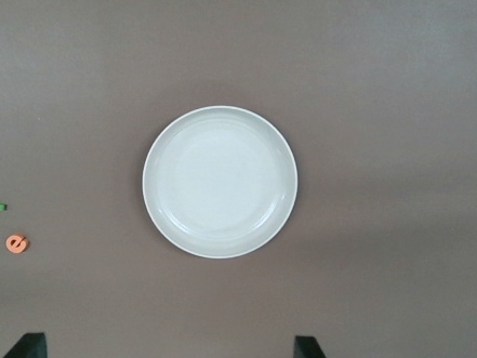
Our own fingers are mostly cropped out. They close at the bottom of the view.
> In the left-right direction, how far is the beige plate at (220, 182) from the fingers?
right by 3.9 centimeters
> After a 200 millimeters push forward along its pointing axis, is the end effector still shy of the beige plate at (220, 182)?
yes
